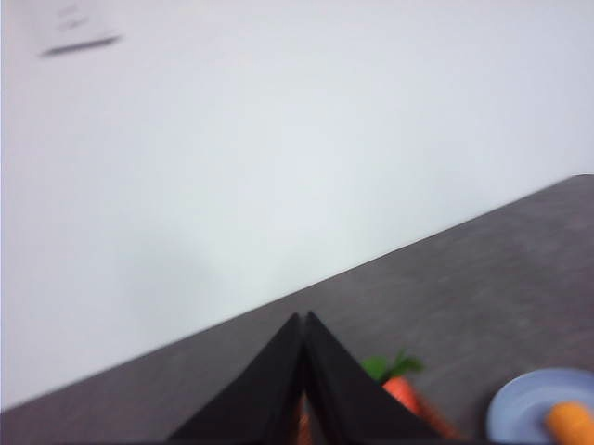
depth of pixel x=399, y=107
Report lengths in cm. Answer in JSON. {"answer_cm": 77.5}
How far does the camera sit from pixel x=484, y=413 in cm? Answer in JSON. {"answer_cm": 52.5}
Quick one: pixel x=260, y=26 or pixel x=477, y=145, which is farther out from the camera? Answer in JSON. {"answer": "pixel x=477, y=145"}
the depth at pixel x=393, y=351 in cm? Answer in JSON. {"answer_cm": 63.6}
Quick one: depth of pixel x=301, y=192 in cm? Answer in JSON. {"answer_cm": 74.3}
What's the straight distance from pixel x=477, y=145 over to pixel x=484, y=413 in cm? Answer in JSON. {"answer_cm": 56.3}
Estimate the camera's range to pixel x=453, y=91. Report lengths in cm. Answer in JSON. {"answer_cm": 81.6}
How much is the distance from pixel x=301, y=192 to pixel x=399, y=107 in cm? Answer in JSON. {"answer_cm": 24.2}
